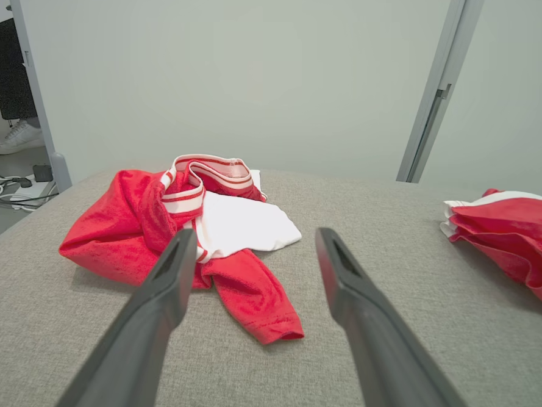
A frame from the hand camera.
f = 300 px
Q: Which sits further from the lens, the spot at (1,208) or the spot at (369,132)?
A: the spot at (1,208)
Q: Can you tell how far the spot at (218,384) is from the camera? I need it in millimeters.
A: 185mm
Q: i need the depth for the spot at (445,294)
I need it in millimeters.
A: 264mm
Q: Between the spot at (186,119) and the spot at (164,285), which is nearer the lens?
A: the spot at (164,285)
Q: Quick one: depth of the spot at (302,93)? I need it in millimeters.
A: 736mm
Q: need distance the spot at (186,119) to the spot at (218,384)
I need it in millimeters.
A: 704mm
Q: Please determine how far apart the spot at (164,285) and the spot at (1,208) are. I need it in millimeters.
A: 1320mm
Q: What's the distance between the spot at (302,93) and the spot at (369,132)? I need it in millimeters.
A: 196mm
